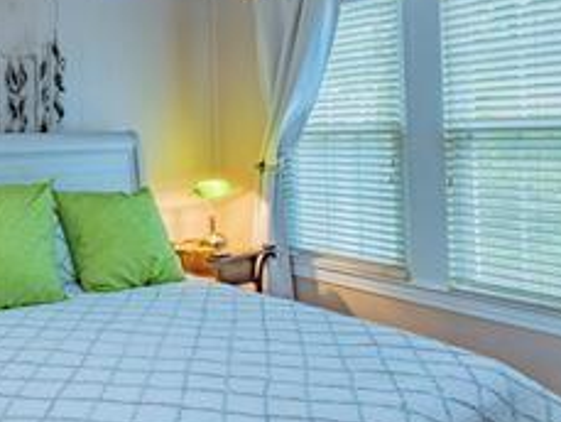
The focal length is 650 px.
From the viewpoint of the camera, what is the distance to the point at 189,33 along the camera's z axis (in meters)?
4.33

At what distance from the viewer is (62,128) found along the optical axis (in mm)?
3637

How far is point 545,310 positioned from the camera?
3.29 m

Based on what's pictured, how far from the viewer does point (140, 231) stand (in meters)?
3.08

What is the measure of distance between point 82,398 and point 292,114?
98.5 inches

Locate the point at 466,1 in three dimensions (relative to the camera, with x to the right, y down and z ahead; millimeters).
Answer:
(835, -1015, 3342)

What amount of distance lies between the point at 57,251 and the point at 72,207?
8.9 inches

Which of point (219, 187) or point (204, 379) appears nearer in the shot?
point (204, 379)

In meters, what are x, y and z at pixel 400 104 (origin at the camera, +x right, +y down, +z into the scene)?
(0.58, -0.58, 3.66)

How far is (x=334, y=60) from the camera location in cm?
390

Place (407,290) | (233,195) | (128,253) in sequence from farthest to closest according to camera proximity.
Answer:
1. (233,195)
2. (407,290)
3. (128,253)

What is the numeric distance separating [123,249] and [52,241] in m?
0.34

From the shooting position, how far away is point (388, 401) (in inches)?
73.6

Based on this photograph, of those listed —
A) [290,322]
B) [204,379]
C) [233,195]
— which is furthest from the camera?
[233,195]

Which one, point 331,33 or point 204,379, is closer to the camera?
point 204,379

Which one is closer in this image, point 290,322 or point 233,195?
point 290,322

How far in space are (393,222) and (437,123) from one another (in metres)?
0.57

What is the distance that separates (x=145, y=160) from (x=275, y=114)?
0.87 metres

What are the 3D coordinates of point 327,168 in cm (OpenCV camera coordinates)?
(23, -27, 400)

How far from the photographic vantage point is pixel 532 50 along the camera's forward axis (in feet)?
10.4

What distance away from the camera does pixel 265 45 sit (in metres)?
3.99

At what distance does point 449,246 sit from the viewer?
3.55 m

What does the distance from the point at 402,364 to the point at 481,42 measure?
1.80 meters
